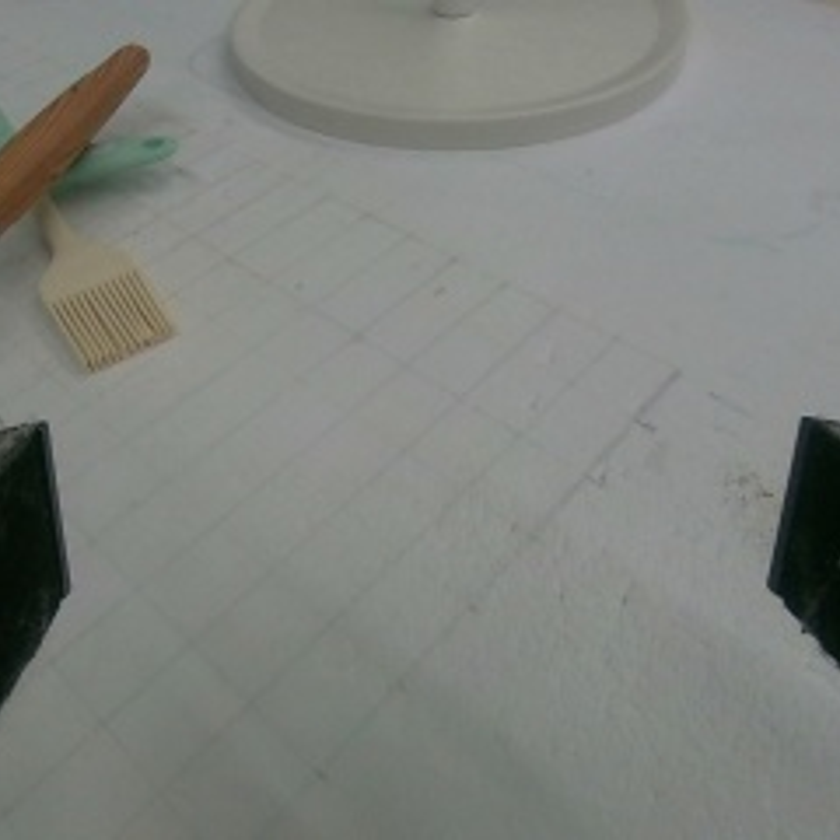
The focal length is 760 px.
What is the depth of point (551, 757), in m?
0.15
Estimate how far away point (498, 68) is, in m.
0.31
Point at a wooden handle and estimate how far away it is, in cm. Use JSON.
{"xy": [22, 166], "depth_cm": 24.1}
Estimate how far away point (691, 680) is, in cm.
15.4
